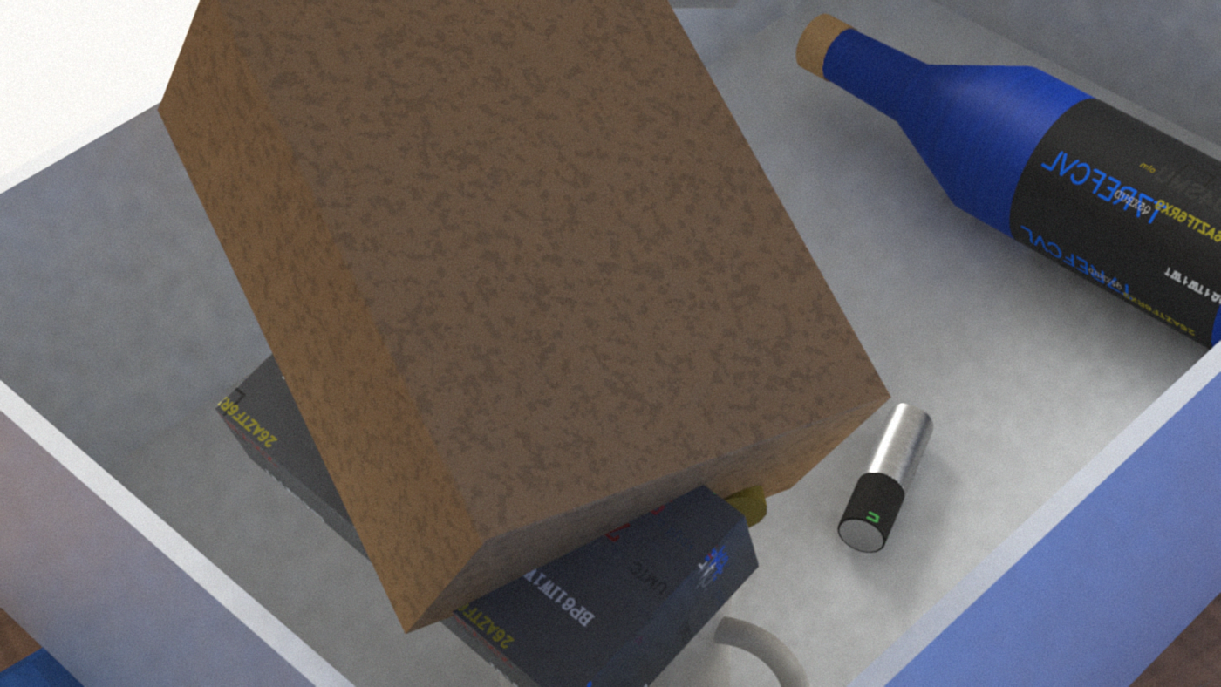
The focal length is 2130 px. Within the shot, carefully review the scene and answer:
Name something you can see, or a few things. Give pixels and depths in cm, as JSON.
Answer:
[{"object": "box", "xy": [509, 271], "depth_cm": 68.6}]

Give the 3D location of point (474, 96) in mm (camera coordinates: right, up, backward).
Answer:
(-46, 83, -714)

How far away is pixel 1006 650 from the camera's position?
28.09 inches

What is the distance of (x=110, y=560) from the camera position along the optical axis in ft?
2.421

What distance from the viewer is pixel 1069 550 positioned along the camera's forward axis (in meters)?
0.710

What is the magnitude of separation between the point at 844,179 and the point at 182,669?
18.11 inches

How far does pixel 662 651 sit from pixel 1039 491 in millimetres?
270

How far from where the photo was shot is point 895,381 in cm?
96.5

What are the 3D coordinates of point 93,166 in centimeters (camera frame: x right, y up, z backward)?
(-20.5, 7.0, -84.7)

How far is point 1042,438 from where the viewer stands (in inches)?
36.93

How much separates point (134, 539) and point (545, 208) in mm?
174

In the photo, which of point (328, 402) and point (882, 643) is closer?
point (328, 402)

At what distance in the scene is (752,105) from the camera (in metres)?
1.109

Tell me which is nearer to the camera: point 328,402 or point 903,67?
point 328,402

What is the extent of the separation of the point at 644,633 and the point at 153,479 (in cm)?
32.7

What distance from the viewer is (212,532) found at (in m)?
0.914

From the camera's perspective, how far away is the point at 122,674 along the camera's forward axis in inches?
31.80

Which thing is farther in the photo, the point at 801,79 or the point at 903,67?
the point at 801,79
